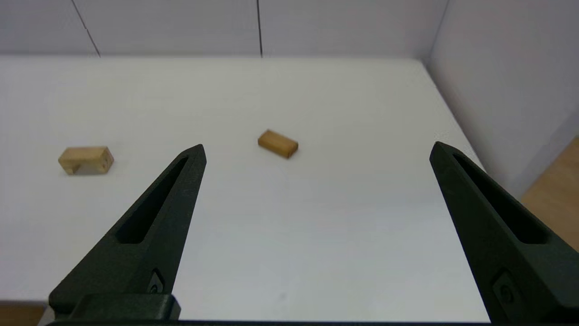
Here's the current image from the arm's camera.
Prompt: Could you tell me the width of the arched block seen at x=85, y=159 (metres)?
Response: 0.043 m

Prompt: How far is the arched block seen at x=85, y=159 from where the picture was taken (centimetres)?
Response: 41.0 cm

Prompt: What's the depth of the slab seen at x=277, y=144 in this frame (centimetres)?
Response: 44.4 cm

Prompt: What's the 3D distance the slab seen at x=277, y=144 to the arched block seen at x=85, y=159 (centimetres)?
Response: 27.4 cm

